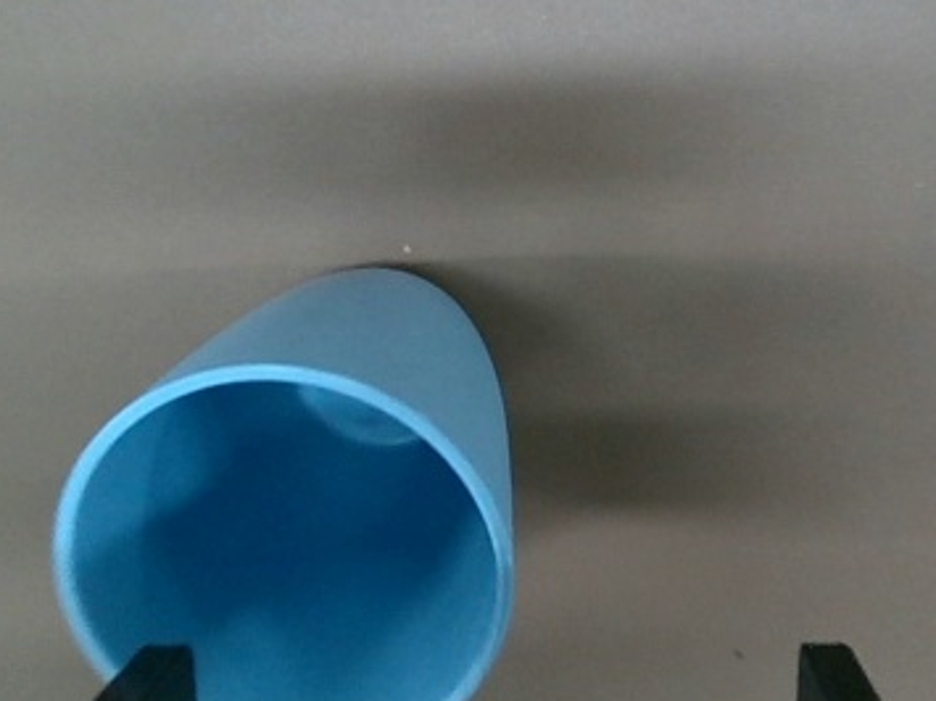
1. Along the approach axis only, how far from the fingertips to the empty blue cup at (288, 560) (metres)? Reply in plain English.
In the gripper's forward direction, the gap from the tips to the empty blue cup at (288, 560) measures 0.071 m.
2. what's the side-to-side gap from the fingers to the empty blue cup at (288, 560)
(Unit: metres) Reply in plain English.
Taken left-right from the claw, the empty blue cup at (288, 560) is located 0.054 m left.
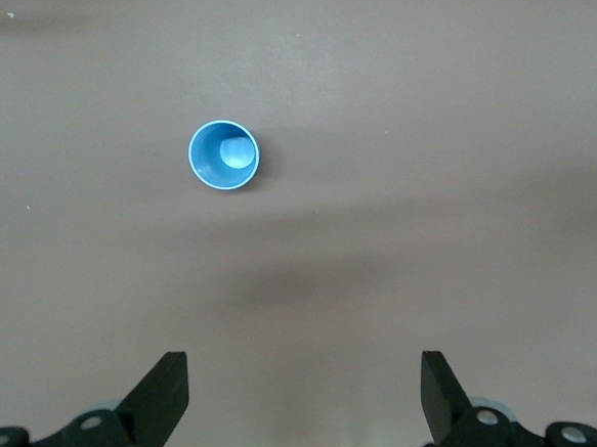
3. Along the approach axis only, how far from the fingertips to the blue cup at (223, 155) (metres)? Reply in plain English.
In the gripper's forward direction, the gap from the tips to the blue cup at (223, 155) measures 0.390 m.
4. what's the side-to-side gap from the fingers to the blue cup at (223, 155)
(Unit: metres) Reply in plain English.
Taken left-right from the claw, the blue cup at (223, 155) is located 0.137 m left.
